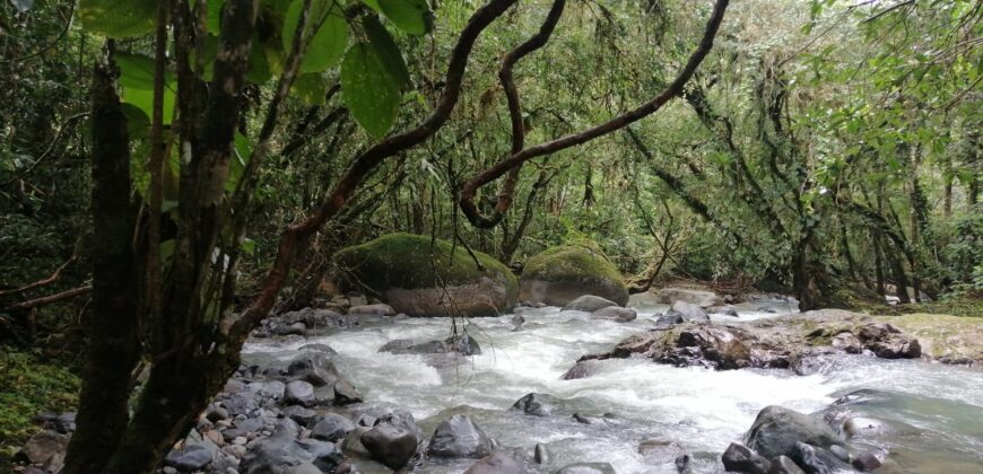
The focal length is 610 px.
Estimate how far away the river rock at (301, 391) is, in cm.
475.4
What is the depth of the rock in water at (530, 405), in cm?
480.9
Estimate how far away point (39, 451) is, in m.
2.557
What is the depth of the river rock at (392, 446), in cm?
364.1
